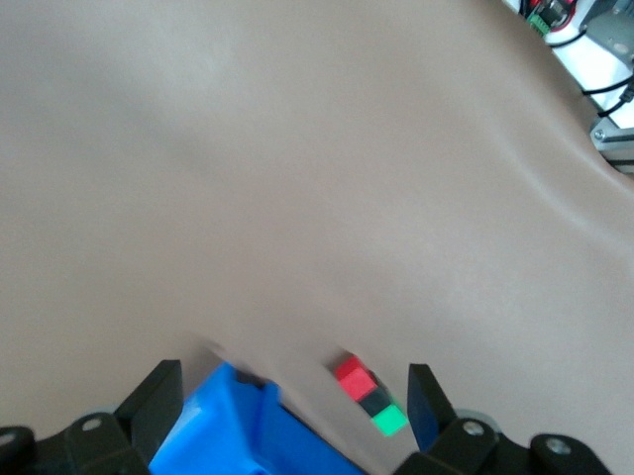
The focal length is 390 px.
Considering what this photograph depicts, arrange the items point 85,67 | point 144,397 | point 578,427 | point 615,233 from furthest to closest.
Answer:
point 578,427 > point 615,233 > point 85,67 > point 144,397

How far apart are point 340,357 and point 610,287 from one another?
0.350 meters

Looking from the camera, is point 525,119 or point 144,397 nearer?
point 144,397

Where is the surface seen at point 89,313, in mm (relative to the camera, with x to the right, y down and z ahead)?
(-278, 86, 460)

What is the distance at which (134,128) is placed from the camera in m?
0.426

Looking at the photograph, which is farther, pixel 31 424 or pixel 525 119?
pixel 31 424

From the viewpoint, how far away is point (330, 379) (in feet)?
1.593

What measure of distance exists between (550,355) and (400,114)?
0.359 metres

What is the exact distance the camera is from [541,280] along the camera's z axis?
0.474 metres

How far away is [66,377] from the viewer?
1.555 feet

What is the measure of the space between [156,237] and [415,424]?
0.389 m

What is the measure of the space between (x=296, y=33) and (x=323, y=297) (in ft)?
0.988

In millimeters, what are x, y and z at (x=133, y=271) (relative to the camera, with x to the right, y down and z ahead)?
(-222, 35, 453)

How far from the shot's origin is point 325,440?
1.637ft

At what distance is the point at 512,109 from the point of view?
1.437 ft

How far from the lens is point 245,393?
16.57 inches

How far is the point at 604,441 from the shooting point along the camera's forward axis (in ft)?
1.666

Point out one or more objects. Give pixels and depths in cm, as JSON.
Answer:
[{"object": "red cube", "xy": [354, 377], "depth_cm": 46.1}]
